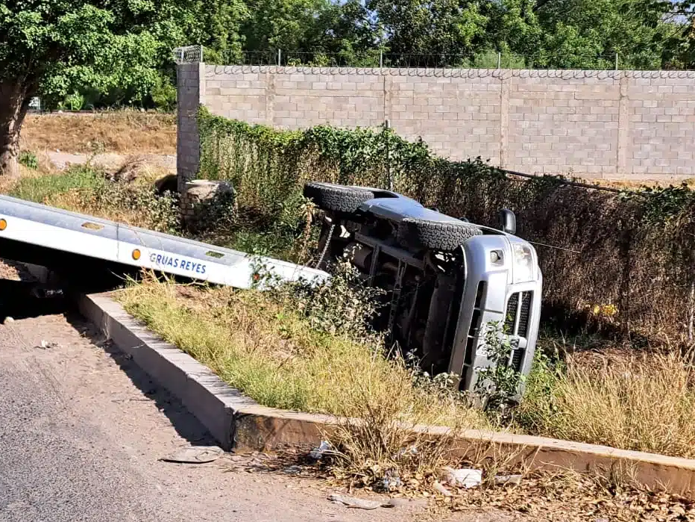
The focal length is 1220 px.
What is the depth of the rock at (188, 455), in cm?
648.4
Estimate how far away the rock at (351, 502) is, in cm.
569.5
